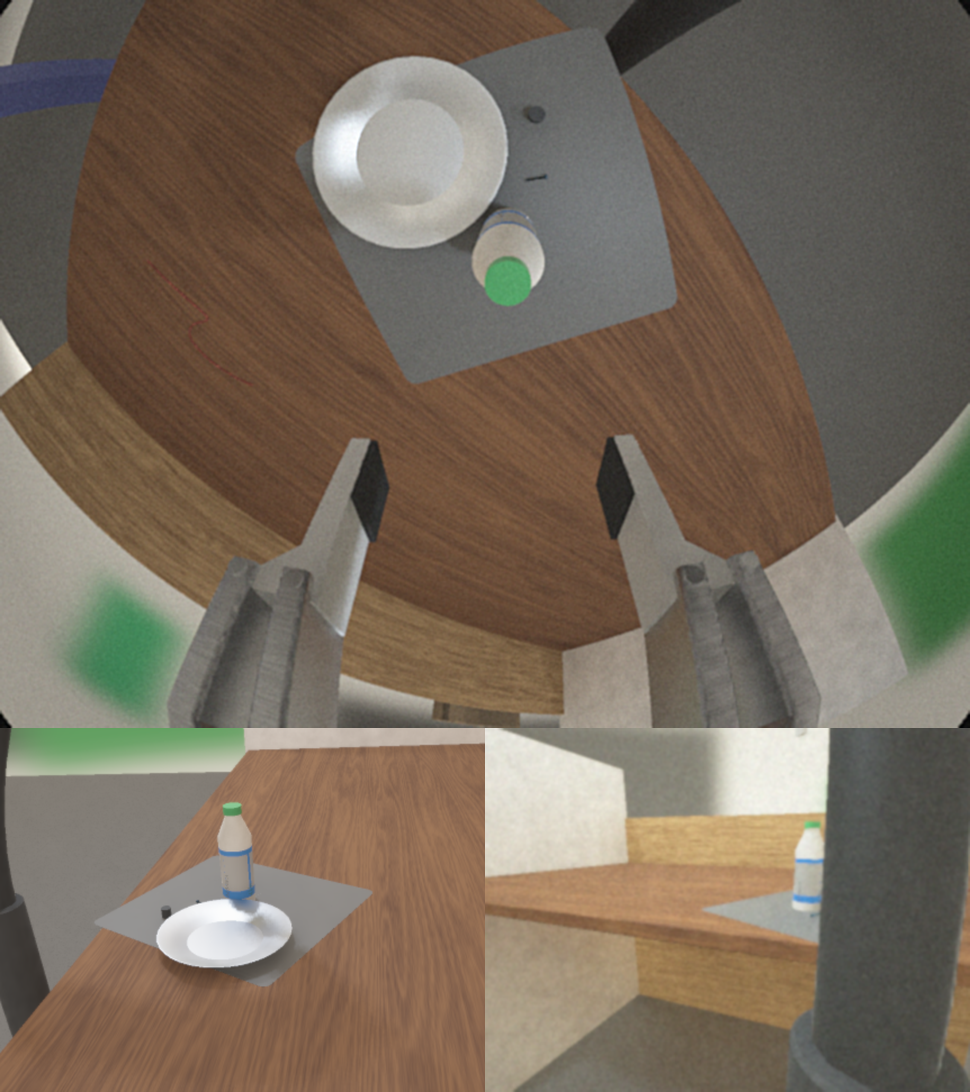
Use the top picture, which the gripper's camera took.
Q: How much distance separates the camera from the spot at (636, 384) in millimeters? Leave out the unit.
A: 461
Q: From where this photo was taken, how far away is the bottle at pixel (509, 270) in millimeters? Leave out the unit.
A: 225
Q: Camera-to-plate at pixel (409, 152) range in millimeters? Leave out the unit.
A: 331
Q: I'm wondering how far the cap at pixel (536, 115) is from the spot at (454, 572). I need it in millimeters. Leave out the unit.
A: 845
Q: How far from the camera would you say the cap at pixel (536, 115) is in millimeters? Leave out the unit.
A: 295
Q: farther from camera: the spot at (453, 10) or the spot at (157, 567)?
A: spot at (157, 567)
Q: Give me the depth of the spot at (533, 270). I need it in millimeters. Leave out the unit.
A: 255
Q: Can you tell how far the spot at (685, 76) is from the camera in millimeters? Leave out the unit.
A: 888
